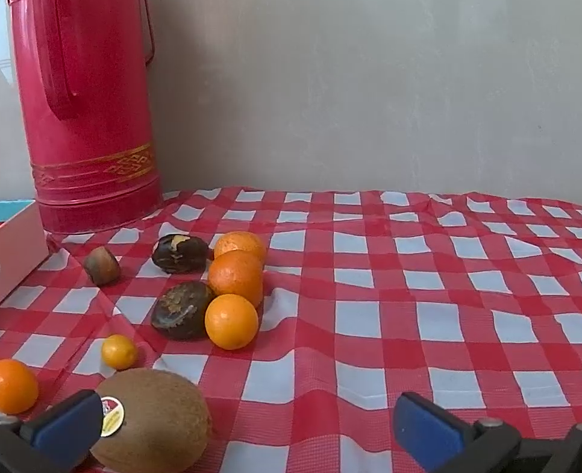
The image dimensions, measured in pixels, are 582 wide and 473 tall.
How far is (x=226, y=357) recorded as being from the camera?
25.6 cm

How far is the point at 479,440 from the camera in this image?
76mm

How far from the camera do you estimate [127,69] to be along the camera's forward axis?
414mm

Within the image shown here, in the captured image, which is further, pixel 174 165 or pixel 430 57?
pixel 174 165

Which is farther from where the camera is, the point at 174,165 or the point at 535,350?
the point at 174,165

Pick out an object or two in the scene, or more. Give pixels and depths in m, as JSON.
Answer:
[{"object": "tablecloth", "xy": [501, 314], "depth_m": 0.293}, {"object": "brown kiwi", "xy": [156, 422], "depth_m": 0.162}]

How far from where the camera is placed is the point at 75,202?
16.54 inches

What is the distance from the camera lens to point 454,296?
0.316 metres

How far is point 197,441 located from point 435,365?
0.147 m

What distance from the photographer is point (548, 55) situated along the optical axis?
0.461 metres

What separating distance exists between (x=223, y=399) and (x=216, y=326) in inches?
1.79

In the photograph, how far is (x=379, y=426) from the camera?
0.204 m

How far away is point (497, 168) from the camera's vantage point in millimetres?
522

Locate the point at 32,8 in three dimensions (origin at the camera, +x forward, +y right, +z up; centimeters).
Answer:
(30.8, -21.6, 20.8)

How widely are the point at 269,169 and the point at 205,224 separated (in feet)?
0.474

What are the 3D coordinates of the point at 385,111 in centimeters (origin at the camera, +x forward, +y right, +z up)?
(51.3, 11.3, 15.0)

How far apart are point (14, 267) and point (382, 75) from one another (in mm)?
436

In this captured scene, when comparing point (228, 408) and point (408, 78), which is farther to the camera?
point (408, 78)
